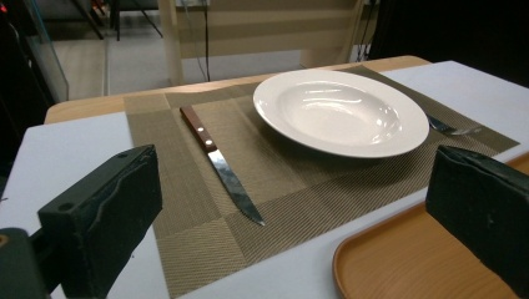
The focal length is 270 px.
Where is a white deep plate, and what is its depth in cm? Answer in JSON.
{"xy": [333, 109], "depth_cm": 38.5}
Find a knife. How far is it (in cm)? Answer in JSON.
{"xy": [240, 196], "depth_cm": 25.3}
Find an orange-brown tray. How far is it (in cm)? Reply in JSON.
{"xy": [403, 261], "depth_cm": 20.9}
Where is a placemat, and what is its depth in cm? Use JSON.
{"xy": [313, 188], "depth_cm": 27.0}
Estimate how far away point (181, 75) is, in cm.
161.0
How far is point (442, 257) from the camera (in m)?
0.213
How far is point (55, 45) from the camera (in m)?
2.462
